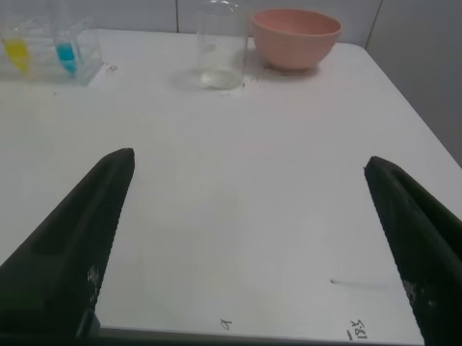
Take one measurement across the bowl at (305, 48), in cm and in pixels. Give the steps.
Real size ≈ 12.7 cm
Opposite edges: (254, 39), (337, 39)
Size in the image = 337 − 254 = 83 px
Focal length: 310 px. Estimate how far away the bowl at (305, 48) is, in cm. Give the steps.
Distance from the camera = focal length × real size / size in the image = 310 × 12.7 / 83 = 47.4 cm
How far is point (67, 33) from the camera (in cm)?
42.4
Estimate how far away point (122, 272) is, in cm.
24.2
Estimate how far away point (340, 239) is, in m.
0.273
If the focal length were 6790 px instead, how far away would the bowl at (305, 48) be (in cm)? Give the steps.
Distance from the camera = focal length × real size / size in the image = 6790 × 12.7 / 83 = 1039.0 cm
